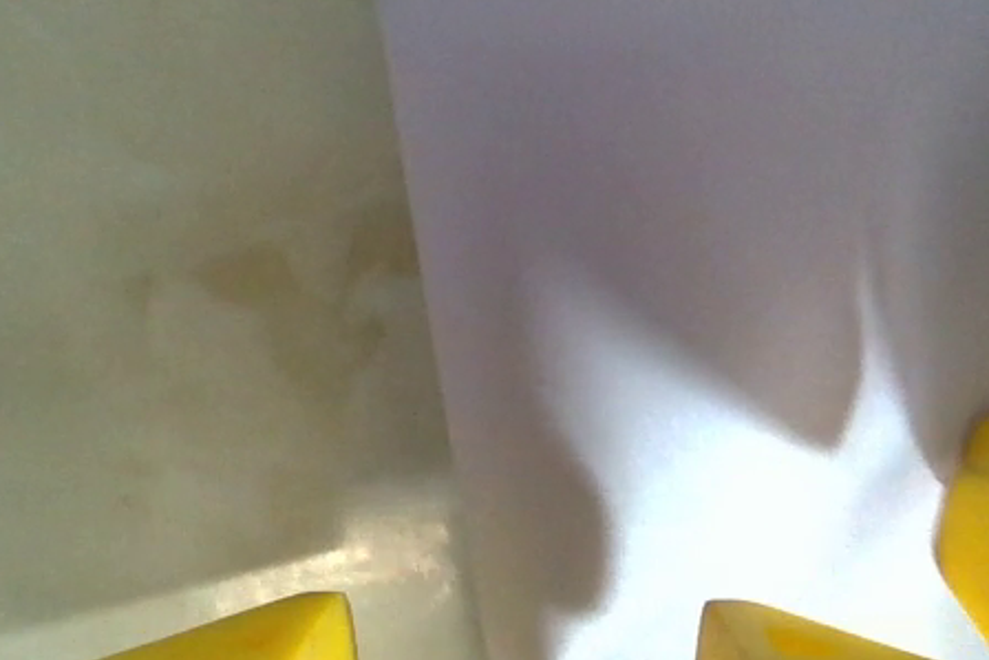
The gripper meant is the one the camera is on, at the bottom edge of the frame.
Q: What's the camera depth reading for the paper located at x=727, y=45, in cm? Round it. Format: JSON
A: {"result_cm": 10}
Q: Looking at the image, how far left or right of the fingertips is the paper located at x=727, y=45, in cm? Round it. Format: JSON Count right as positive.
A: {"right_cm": 2}
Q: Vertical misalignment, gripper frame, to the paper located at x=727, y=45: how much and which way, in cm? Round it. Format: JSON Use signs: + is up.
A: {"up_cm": 6}
